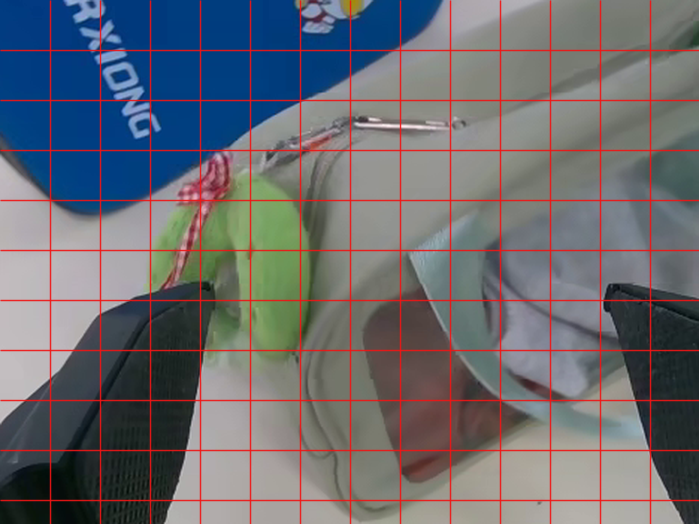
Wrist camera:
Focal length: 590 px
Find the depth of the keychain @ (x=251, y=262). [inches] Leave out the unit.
6.0
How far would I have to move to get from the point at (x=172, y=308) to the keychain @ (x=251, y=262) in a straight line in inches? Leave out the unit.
2.6
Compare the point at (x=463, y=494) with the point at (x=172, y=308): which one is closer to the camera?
point at (x=172, y=308)
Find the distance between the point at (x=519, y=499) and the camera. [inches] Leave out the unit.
9.1
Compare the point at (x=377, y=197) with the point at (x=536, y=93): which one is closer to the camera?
point at (x=377, y=197)
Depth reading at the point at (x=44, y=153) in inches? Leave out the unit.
13.4
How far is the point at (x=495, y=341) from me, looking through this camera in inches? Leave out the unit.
9.3
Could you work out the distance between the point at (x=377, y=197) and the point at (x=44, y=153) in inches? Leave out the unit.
10.1
